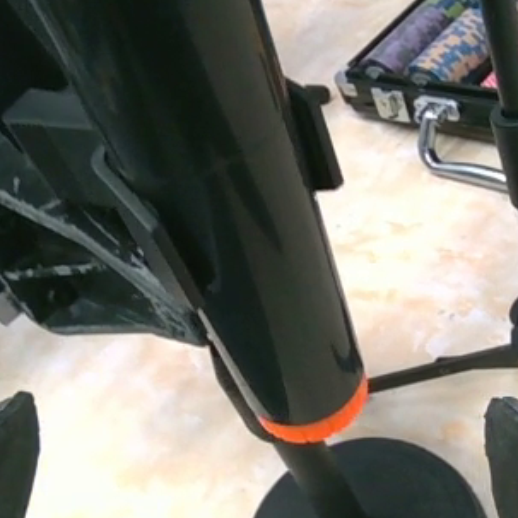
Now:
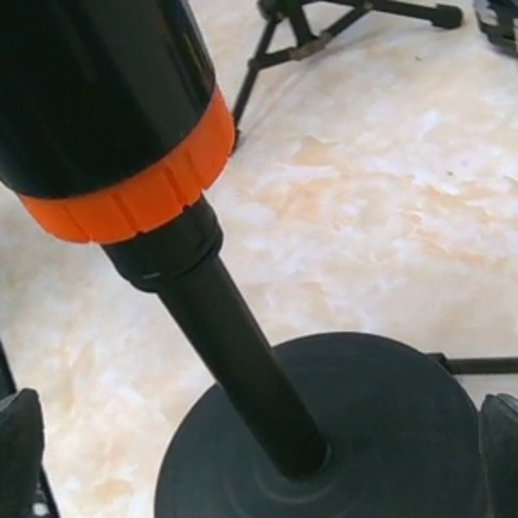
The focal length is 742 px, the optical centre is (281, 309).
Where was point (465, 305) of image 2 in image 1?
[368, 334]
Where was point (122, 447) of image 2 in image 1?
out of view
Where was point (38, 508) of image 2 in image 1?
out of view
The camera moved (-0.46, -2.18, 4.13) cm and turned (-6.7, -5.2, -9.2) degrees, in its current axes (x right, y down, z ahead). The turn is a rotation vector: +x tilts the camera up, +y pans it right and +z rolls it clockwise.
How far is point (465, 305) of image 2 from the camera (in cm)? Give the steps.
Same point in image 1: (368, 334)
Lens distortion: small
Corrected for the turn = (368, 334) rotated by (6.7, 5.2, 9.2) degrees = (439, 266)
Disparity in y = 266 − 305 = -39 px
Pixels from centre = 266 − 309 = -43 px
Depth = (focal length × move down − pixels from centre × move ahead) / disparity = (742 × (-2.18) − (-43) × 4.13) / (-39) = (-1617.56 − (-177.59)) / (-39) = -1439.97 / (-39) = 36.9 cm
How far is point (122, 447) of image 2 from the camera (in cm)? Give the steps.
Same point in image 1: out of view, so can't triangulate
Depth ≈ 39.4 cm
